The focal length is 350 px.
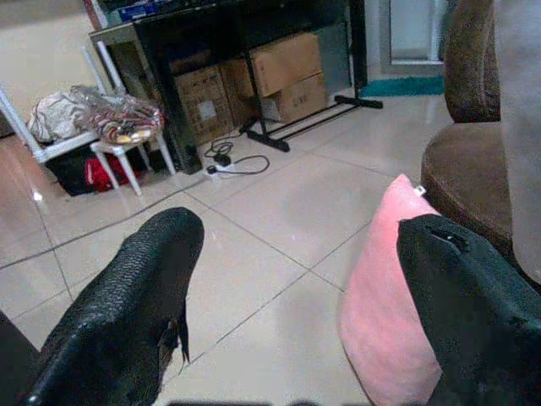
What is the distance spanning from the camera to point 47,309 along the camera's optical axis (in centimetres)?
105.3

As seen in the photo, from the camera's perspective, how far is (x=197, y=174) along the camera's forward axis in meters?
1.657

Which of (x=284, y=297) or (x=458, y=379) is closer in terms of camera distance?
(x=458, y=379)

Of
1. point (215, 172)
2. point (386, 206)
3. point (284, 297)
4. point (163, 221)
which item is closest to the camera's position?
point (163, 221)

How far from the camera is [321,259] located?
1012 millimetres

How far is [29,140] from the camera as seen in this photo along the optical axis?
61.19 inches

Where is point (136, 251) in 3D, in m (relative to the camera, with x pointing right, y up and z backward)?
(-0.029, -0.010, -0.072)

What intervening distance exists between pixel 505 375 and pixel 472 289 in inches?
0.60

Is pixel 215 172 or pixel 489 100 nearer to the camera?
pixel 489 100

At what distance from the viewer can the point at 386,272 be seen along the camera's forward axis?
57.3 centimetres

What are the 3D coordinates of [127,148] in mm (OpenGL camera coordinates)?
(-638, 233, -1480)

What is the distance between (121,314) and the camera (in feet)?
0.198

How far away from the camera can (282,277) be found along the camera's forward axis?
3.224 feet

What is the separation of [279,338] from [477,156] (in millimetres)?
573

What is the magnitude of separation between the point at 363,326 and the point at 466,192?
0.965ft

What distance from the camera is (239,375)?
2.491 feet

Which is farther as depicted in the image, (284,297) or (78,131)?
(78,131)

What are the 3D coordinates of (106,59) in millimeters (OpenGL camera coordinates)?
(-800, 678, -1624)

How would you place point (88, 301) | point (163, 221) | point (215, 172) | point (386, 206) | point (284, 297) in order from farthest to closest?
point (215, 172) → point (284, 297) → point (386, 206) → point (163, 221) → point (88, 301)

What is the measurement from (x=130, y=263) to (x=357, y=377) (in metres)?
0.752

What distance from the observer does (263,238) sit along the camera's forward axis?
3.755ft

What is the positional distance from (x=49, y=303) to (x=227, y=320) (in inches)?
24.37

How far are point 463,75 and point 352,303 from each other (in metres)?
0.498
